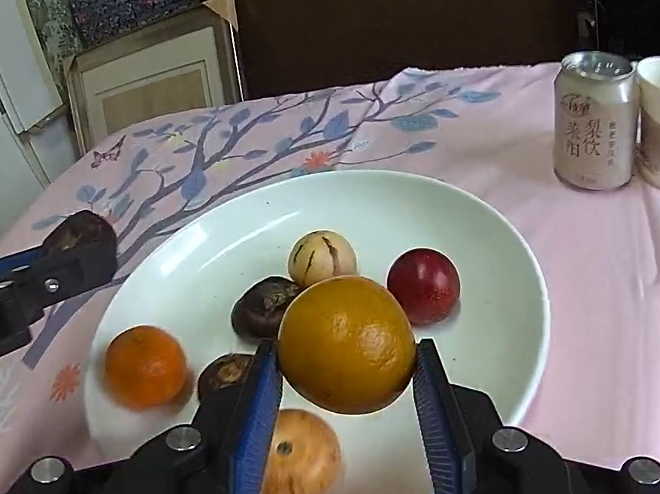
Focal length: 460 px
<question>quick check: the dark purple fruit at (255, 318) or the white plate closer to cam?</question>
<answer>The dark purple fruit.</answer>
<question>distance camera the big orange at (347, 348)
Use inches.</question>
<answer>About 4.2 inches.</answer>
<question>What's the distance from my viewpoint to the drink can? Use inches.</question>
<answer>About 10.3 inches.</answer>
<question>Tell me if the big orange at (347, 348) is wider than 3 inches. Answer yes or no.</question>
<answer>No.</answer>
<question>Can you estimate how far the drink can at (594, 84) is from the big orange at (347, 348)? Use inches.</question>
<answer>About 10.1 inches.</answer>
